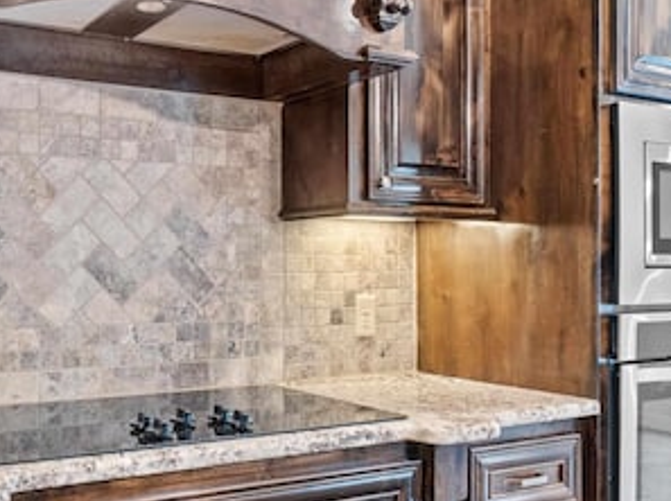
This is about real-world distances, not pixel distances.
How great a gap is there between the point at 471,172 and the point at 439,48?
361 mm

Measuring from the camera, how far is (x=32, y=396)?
2120 mm

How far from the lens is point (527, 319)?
2505mm

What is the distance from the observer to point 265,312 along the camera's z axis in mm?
2549

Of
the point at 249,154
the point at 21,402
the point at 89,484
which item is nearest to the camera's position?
the point at 89,484

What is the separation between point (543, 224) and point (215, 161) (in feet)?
2.99

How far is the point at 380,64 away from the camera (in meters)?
2.15

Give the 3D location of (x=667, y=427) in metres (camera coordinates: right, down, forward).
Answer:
(0.86, 0.47, 2.43)

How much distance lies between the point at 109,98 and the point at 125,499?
3.69ft

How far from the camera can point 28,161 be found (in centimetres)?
213

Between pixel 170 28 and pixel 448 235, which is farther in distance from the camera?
pixel 448 235

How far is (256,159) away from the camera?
8.36ft

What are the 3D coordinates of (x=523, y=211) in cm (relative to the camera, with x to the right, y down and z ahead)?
(51, -11, 254)

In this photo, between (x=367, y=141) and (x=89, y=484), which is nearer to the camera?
(x=89, y=484)

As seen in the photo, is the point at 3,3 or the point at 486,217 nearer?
the point at 3,3

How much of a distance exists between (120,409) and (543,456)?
1.05m

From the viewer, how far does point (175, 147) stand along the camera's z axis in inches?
94.1

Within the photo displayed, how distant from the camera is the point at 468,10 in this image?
2.59m

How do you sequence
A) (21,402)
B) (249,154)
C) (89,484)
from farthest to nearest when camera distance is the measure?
(249,154) → (21,402) → (89,484)

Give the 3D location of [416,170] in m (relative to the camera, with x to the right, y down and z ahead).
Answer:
(0.22, -0.22, 2.48)

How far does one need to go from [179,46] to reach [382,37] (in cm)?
57

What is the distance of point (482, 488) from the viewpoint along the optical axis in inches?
83.5

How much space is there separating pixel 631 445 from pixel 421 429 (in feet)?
2.23
